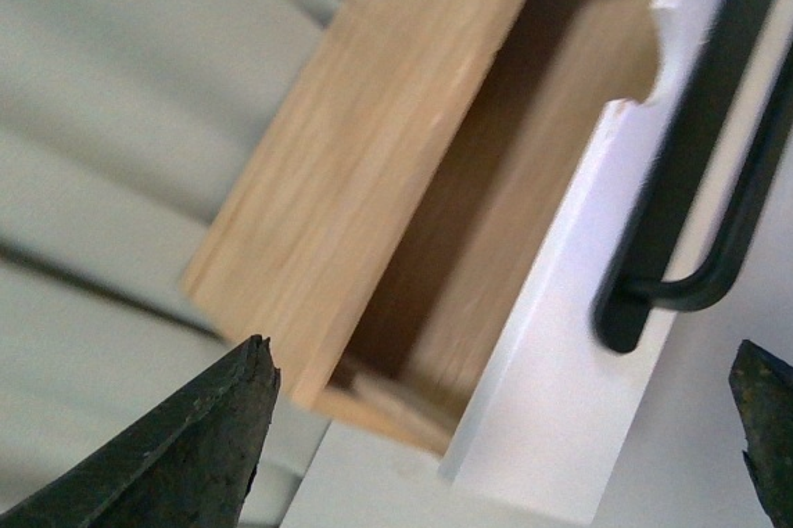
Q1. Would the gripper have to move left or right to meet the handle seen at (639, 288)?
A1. Right

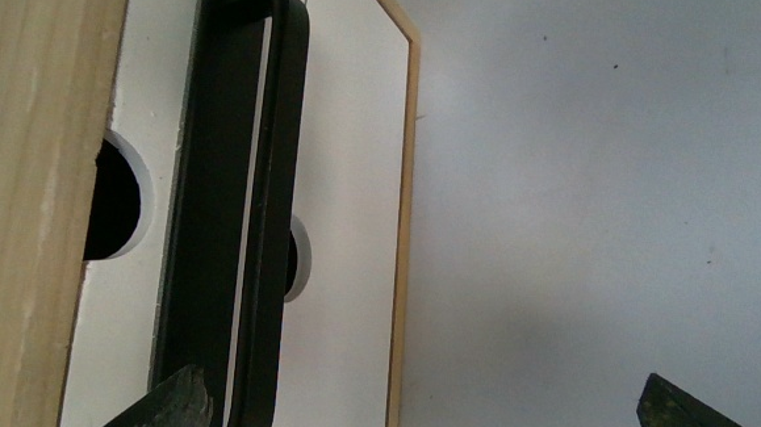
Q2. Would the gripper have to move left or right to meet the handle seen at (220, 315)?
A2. Left

